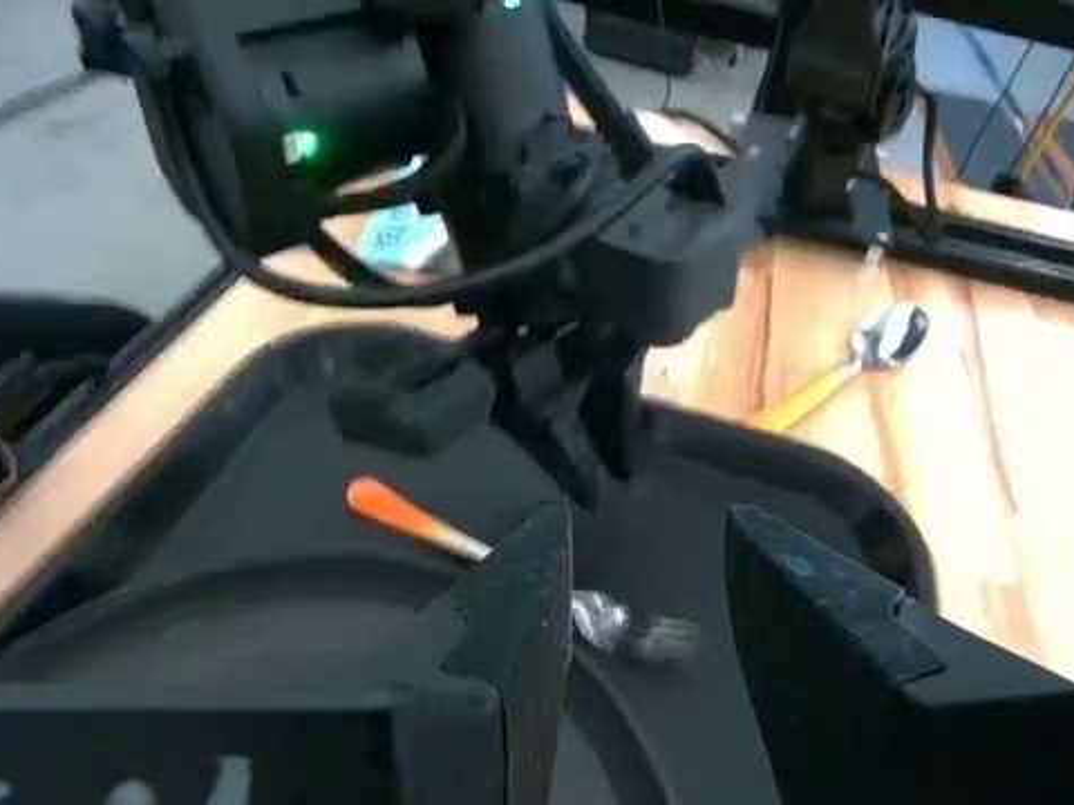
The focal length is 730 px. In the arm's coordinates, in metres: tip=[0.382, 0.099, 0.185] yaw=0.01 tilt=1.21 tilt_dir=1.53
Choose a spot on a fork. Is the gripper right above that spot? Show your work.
Fork: pixel (629, 633)
Spot straight below the gripper: below the picture
Offset right in the picture ≈ 0.034 m
Offset up in the picture ≈ 0.099 m
Picture right, in the arm's axes = (cos(yaw), sin(yaw)) = (cos(0.01), sin(0.01)) = (1.000, 0.010)
Picture up, in the arm's axes = (-sin(yaw), cos(yaw)) = (-0.010, 1.000)
Move = offset right * picture right + offset up * picture up = 0.034 * (1.000, 0.010) + 0.099 * (-0.010, 1.000) = (0.033, 0.099) m
Target = tip + move = (0.382, 0.099) + (0.033, 0.099) = (0.415, 0.198) m
Length of the move = sqrt(0.033^2 + 0.099^2) = 0.104 m
Lined up (within 0.02 m)? 0.104 >= 0.02, so no
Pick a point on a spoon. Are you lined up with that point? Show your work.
Spoon: pixel (889, 336)
Spot straight below the gripper: below the picture
Offset right in the picture ≈ 0.212 m
Offset up in the picture ≈ 0.320 m
Picture right, in the arm's axes = (cos(yaw), sin(yaw)) = (cos(0.01), sin(0.01)) = (1.000, 0.010)
Picture up, in the arm's axes = (-sin(yaw), cos(yaw)) = (-0.010, 1.000)
Move = offset right * picture right + offset up * picture up = 0.212 * (1.000, 0.010) + 0.320 * (-0.010, 1.000) = (0.209, 0.322) m
Target = tip + move = (0.382, 0.099) + (0.209, 0.322) = (0.591, 0.421) m
Length of the move = sqrt(0.209^2 + 0.322^2) = 0.384 m
Lined up (within 0.02 m)? 0.384 >= 0.02, so no
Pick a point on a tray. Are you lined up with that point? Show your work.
Tray: pixel (231, 504)
Spot straight below the gripper: below the picture
Offset right in the picture ≈ -0.149 m
Offset up in the picture ≈ 0.146 m
Picture right, in the arm's axes = (cos(yaw), sin(yaw)) = (cos(0.01), sin(0.01)) = (1.000, 0.010)
Picture up, in the arm's axes = (-sin(yaw), cos(yaw)) = (-0.010, 1.000)
Move = offset right * picture right + offset up * picture up = -0.149 * (1.000, 0.010) + 0.146 * (-0.010, 1.000) = (-0.150, 0.145) m
Target = tip + move = (0.382, 0.099) + (-0.150, 0.145) = (0.232, 0.244) m
Length of the move = sqrt((-0.150)^2 + 0.145^2) = 0.209 m
Lined up (within 0.02 m)? 0.209 >= 0.02, so no
